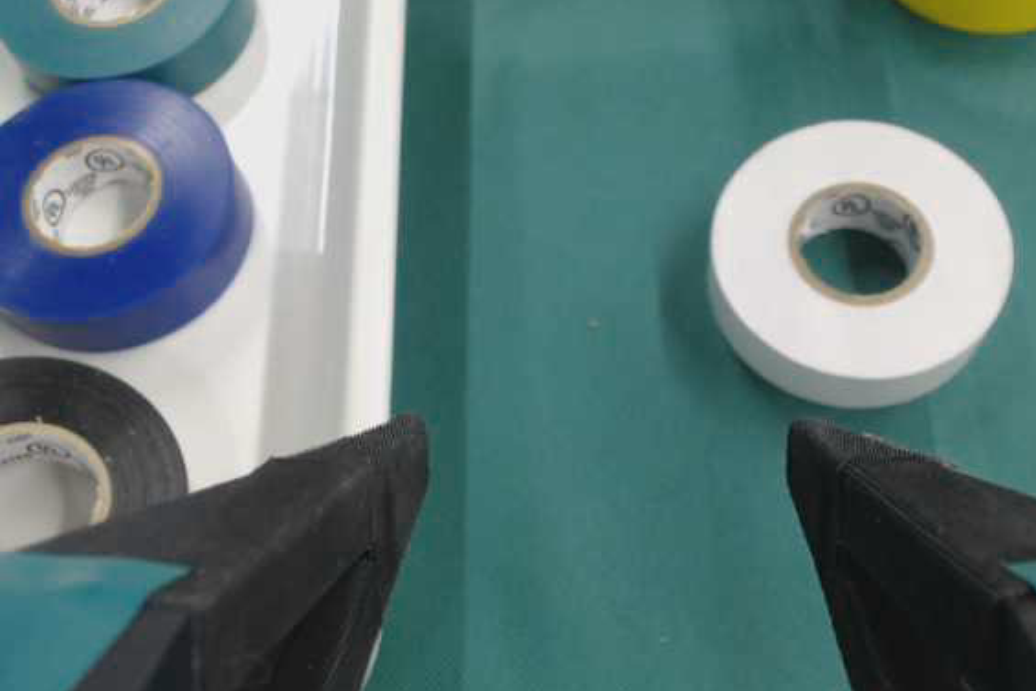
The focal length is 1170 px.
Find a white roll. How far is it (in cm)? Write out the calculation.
Location: (829, 345)
Opposite edges: (712, 264), (1013, 264)
Apparent size = 1013 - 712 = 301 px
True size ≈ 7.5 cm
Depth = focal length × true size / apparent size = 1170 × 7.5 / 301 = 29.2 cm
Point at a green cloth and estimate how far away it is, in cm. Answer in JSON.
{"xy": [609, 620], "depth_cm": 27.7}
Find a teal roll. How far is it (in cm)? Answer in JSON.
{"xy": [169, 24], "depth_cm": 33.3}
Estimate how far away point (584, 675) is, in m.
0.272
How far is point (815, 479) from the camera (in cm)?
15.1
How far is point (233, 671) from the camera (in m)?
0.103
